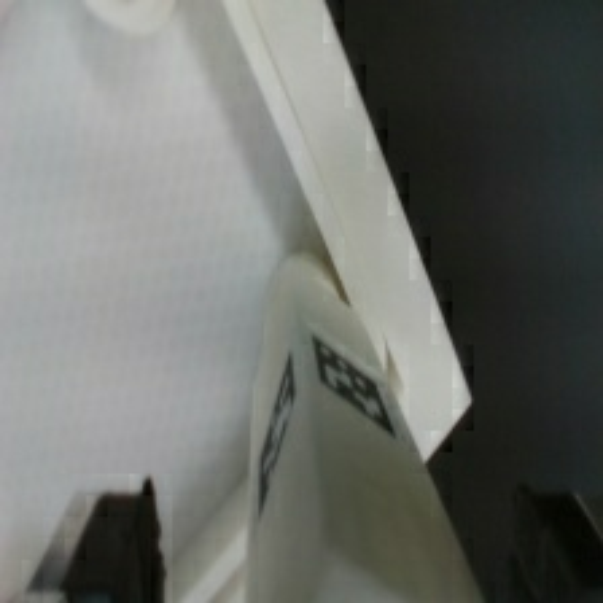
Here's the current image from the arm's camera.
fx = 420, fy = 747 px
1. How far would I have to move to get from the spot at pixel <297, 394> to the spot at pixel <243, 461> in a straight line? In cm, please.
~10.9 centimeters
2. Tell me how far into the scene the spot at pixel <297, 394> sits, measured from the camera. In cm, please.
9.2 centimeters, roughly.
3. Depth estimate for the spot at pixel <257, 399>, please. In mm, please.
It's 143 millimeters away.
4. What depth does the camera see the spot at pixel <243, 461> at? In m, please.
Its depth is about 0.193 meters.
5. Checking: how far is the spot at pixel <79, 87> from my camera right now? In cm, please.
Close to 16.5 centimeters.
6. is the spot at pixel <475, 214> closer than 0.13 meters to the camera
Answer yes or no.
No
